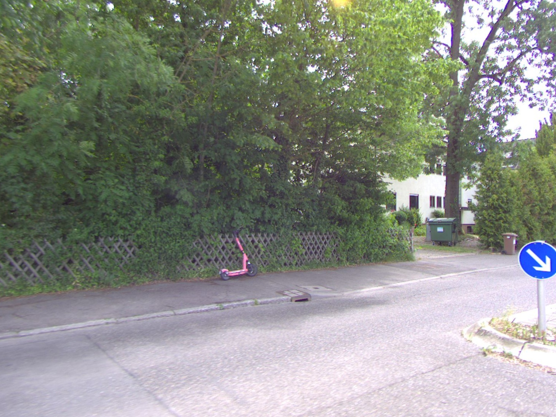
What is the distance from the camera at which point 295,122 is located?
10702mm

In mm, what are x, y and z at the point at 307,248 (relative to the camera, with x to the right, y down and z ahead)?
(860, 1140, 11218)

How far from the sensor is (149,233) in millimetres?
8292

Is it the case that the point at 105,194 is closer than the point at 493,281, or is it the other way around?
the point at 105,194

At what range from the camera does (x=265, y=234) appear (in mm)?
10194

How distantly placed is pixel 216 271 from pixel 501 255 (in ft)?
40.3

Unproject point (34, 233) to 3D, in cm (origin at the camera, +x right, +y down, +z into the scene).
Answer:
(-473, 47, 708)

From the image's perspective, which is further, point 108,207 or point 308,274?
point 308,274

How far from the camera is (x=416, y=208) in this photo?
30932 mm

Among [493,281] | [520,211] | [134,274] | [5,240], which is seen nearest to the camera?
[5,240]

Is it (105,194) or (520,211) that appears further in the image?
(520,211)

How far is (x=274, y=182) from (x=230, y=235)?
1.84m

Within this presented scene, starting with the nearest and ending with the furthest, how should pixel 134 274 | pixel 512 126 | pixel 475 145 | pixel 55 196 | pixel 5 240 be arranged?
1. pixel 5 240
2. pixel 55 196
3. pixel 134 274
4. pixel 475 145
5. pixel 512 126

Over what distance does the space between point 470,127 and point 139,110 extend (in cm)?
1854

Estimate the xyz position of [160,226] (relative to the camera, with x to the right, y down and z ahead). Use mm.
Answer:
(-2691, 395, 8480)

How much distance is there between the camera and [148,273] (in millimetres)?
8343

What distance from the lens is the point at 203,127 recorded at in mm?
9810

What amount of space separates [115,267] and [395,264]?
26.8 ft

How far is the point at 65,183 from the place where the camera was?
7565 mm

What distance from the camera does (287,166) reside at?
429 inches

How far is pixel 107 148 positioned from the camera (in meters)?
8.28

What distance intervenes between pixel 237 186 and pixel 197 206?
1188mm

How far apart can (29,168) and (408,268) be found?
10082 mm
